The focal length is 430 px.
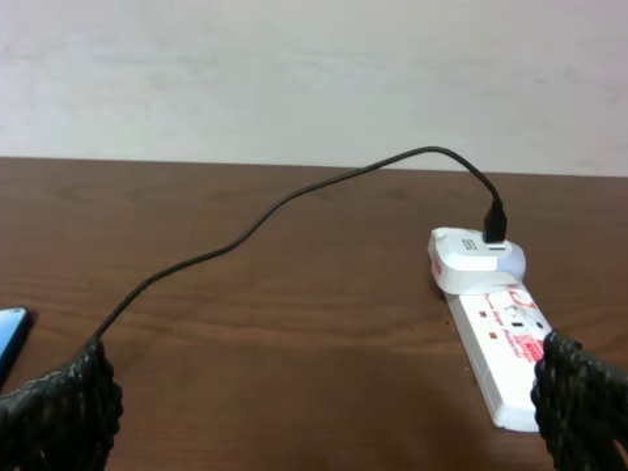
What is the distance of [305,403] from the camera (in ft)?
0.916

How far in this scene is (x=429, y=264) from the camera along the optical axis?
0.412 meters

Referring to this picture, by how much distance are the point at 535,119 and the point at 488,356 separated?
0.426m

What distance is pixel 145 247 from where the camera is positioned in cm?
43.3

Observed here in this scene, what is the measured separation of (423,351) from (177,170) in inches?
16.94

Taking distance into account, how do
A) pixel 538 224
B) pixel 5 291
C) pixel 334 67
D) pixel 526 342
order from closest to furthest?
pixel 526 342 < pixel 5 291 < pixel 538 224 < pixel 334 67

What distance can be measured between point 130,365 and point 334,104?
41.7cm

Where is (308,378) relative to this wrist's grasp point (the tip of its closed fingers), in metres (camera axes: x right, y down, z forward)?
(-0.005, 0.066, 0.202)

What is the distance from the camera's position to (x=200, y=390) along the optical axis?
288 mm

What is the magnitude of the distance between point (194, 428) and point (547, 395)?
0.764 feet

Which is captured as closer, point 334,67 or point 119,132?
point 334,67

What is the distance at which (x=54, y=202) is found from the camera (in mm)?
515

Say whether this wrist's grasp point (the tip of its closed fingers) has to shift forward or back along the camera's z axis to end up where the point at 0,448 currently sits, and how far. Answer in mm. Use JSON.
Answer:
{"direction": "back", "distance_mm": 30}

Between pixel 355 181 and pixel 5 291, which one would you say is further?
pixel 355 181

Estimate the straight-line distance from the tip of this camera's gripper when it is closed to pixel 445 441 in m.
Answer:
0.202

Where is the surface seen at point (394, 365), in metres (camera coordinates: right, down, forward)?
(0.058, 0.094, 0.306)

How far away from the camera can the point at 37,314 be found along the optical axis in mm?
350

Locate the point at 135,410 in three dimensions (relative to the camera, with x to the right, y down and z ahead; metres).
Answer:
(-0.115, 0.113, 0.275)

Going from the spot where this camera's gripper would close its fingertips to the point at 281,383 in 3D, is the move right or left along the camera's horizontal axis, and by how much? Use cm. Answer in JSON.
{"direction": "left", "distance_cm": 2.3}

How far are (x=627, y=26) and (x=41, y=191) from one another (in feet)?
2.494

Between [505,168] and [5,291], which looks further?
[505,168]

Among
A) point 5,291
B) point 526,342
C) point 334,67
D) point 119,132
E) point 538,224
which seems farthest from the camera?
point 119,132

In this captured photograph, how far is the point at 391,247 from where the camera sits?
0.436 m

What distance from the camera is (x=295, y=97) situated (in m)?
0.574

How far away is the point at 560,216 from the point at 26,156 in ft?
2.418

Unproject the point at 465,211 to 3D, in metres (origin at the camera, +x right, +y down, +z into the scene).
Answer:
(0.180, -0.029, 0.503)

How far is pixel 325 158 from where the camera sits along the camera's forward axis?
62.0 cm
